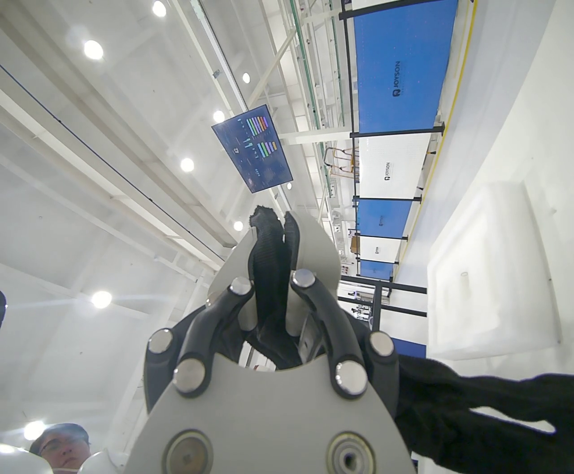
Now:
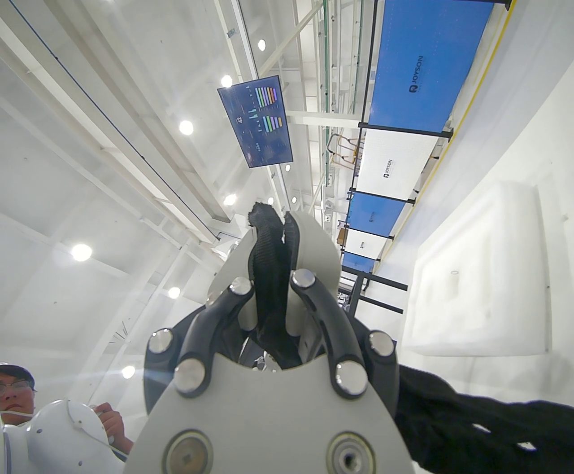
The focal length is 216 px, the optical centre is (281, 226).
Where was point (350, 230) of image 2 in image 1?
[361, 238]
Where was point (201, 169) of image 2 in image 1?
[206, 202]
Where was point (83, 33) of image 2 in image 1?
[80, 94]
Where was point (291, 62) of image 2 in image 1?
[276, 88]
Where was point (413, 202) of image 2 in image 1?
[420, 199]
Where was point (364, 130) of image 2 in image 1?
[356, 139]
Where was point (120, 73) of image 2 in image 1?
[120, 125]
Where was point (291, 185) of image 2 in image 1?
[295, 202]
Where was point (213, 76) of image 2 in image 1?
[206, 113]
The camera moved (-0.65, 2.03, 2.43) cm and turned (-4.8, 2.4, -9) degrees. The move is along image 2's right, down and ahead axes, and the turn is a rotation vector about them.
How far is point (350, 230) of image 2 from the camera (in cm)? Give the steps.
Match in image 1: (361, 238)
Lens distortion: small
Corrected for the turn = (361, 238) rotated by (4.8, -2.4, 9) degrees = (349, 231)
Disparity in x = 349 − 350 = -1 px, too small to triangulate
Depth by eye ≈ 463.0 cm
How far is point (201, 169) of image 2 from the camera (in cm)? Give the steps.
Match in image 1: (206, 202)
Lens distortion: small
Corrected for the turn = (206, 202) rotated by (4.8, -2.4, 9) degrees = (201, 170)
Disparity in y = 170 − 169 = 1 px, too small to triangulate
Depth by eye ≈ 420.1 cm
